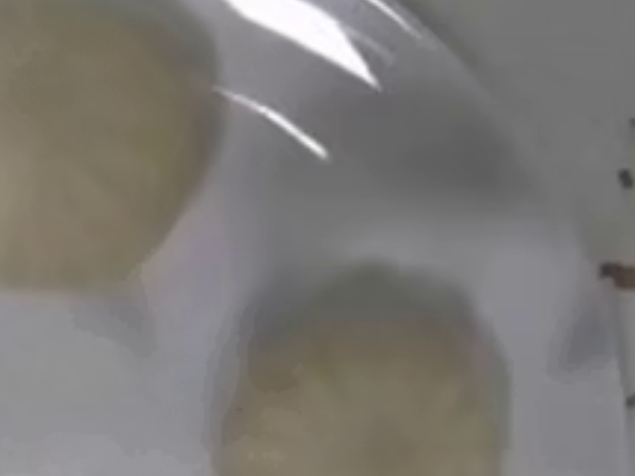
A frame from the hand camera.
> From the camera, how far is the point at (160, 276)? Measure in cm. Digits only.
25.3
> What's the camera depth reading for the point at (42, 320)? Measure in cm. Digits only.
25.0
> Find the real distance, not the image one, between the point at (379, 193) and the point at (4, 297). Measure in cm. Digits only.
10.1
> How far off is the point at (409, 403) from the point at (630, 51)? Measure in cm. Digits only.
11.7
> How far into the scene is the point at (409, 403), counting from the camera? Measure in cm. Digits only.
25.4
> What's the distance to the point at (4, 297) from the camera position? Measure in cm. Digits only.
24.9
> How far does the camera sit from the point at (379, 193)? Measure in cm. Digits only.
25.4
